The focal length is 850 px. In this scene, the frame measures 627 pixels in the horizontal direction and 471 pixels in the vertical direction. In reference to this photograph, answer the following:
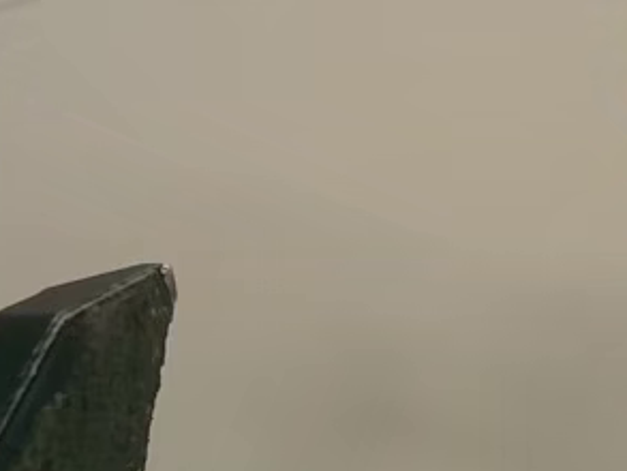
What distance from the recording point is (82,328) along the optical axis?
7.7 cm

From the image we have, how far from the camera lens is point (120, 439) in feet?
0.275

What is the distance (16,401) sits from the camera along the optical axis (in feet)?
0.218

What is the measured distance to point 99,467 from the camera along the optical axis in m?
0.078

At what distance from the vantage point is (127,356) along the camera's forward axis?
0.088 metres

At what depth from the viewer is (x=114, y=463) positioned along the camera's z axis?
3.20 inches
